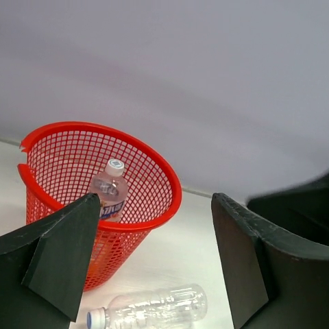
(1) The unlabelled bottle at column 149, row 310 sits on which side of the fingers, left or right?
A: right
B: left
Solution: B
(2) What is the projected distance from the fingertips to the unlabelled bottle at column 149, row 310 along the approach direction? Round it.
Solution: 2 centimetres.
